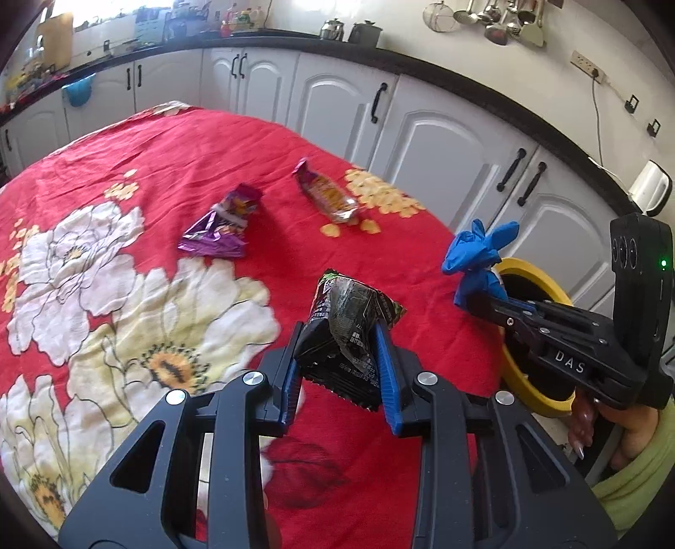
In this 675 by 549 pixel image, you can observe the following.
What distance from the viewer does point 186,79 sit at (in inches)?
38.38

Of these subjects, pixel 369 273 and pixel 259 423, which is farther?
pixel 369 273

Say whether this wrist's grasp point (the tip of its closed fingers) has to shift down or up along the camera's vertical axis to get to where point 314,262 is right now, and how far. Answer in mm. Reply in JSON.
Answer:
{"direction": "up", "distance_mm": 40}

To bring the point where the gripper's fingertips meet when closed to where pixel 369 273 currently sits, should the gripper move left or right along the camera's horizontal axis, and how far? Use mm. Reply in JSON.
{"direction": "right", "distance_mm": 25}

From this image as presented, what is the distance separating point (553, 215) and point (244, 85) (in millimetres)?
1242

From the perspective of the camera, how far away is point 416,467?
0.359 ft

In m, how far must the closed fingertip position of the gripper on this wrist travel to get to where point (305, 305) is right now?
0.042

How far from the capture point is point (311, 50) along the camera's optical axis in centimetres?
61.7

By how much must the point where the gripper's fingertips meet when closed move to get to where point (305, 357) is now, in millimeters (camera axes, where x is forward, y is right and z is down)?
(-40, -11, -3)

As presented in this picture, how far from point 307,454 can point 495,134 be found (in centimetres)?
66.1

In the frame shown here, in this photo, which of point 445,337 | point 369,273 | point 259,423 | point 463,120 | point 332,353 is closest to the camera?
point 259,423

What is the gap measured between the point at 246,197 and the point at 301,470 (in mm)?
177

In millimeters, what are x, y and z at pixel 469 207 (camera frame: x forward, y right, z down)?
(602, 344, -161)

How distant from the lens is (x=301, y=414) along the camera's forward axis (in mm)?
121

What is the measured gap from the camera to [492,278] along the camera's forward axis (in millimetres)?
166

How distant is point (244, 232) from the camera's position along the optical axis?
19.5cm

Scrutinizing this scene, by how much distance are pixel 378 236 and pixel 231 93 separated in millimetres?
1239

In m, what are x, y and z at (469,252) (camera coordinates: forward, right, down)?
(0.167, 0.093, -0.012)

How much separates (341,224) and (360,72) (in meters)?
0.631

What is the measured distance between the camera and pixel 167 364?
11.5cm

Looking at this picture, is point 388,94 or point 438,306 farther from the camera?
point 388,94

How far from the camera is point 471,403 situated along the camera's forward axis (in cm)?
6.6

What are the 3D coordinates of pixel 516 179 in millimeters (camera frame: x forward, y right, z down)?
(480, 422, -211)

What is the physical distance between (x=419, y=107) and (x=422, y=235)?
1.667 feet

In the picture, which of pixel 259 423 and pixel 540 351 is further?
pixel 540 351

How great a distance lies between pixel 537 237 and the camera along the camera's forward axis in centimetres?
50.2

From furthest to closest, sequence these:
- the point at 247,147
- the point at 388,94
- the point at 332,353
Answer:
the point at 388,94
the point at 247,147
the point at 332,353
